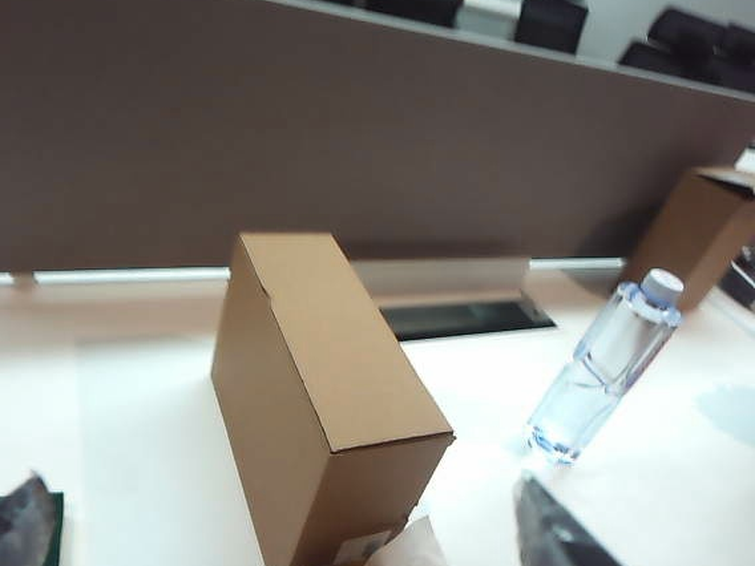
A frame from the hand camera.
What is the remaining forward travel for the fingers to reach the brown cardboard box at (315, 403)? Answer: 22.9 cm
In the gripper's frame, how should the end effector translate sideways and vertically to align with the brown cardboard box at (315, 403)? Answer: 0.9 cm to the left, 19.0 cm down
